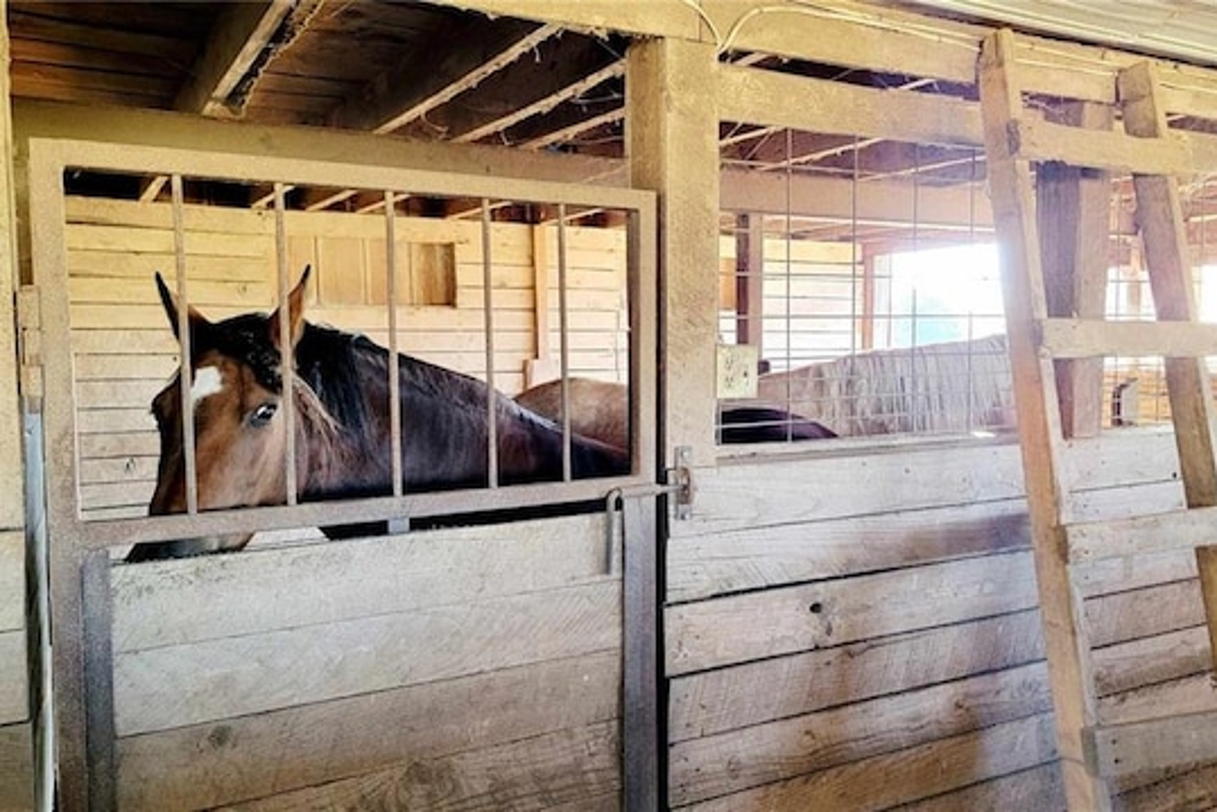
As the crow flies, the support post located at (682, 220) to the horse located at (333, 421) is 102.2 cm.
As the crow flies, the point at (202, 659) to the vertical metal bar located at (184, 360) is 60.7 cm.
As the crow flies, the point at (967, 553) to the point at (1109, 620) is 62.5 cm.
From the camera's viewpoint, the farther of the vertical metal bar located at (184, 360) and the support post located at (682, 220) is the support post.
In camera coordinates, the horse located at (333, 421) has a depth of 262.8 cm.
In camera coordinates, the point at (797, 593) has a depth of 278.3 cm.
